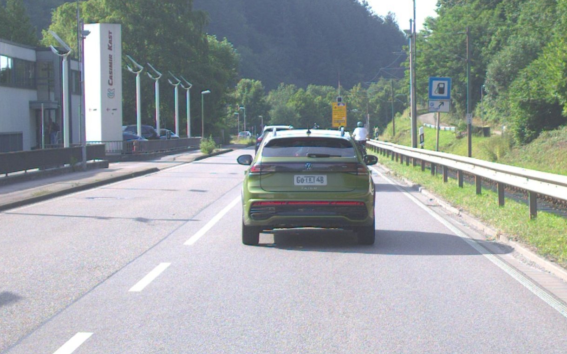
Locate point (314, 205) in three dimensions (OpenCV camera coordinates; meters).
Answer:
(0.37, 0.34, 19.25)

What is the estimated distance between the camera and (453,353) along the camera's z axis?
1069cm

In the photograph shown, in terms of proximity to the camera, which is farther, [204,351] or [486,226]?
[486,226]

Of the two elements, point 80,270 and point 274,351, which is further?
point 80,270

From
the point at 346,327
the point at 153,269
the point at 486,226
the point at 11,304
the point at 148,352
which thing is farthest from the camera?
the point at 486,226

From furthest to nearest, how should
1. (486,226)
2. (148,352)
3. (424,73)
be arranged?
(424,73)
(486,226)
(148,352)

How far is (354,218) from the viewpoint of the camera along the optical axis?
1925 cm

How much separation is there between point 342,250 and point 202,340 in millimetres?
8220

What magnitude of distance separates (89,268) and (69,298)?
2717 mm

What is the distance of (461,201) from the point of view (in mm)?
30249

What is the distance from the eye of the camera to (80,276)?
16063 millimetres

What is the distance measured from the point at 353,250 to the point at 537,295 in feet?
17.2

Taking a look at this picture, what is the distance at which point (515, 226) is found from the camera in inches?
868

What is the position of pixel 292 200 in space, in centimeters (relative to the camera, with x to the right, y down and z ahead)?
(12, 28, 1931)

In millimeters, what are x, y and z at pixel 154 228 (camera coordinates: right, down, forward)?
(-1888, 749, 23367)

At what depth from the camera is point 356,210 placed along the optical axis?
1929 cm

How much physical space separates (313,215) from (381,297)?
5.28m

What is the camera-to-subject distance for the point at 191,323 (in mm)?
12283

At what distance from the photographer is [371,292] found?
47.9ft

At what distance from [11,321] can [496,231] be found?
12.0 meters

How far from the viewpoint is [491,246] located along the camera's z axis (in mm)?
20038

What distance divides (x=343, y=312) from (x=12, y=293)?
10.6ft

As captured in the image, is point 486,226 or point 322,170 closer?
point 322,170
